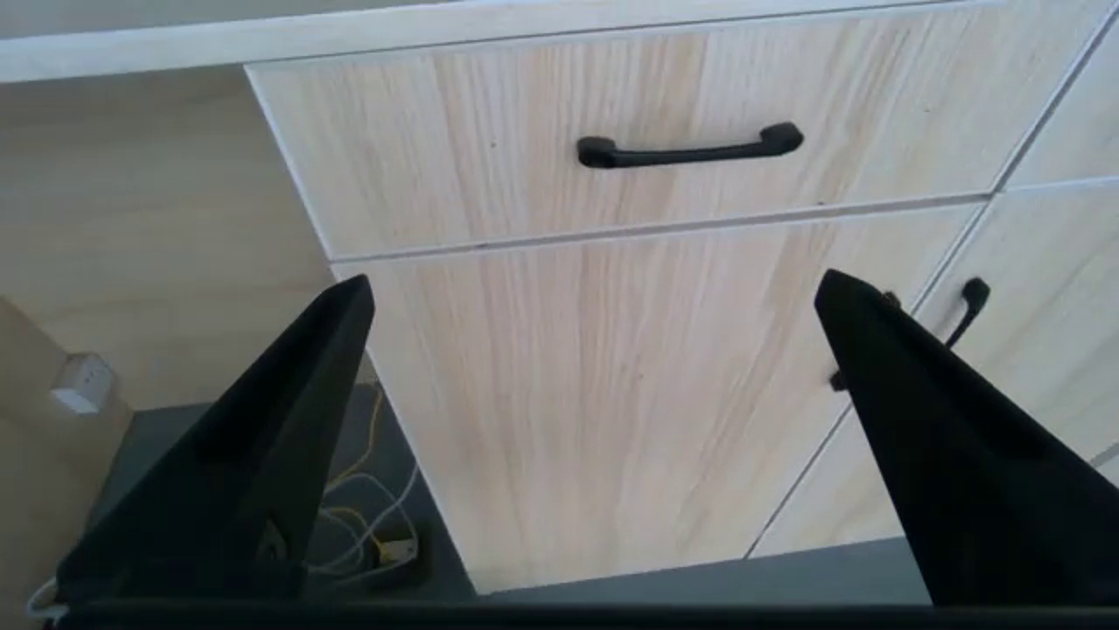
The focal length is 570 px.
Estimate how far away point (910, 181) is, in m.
0.394
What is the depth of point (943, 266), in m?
0.492
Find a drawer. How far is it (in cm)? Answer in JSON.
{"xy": [429, 133], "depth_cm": 29.5}
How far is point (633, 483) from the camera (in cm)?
77.0
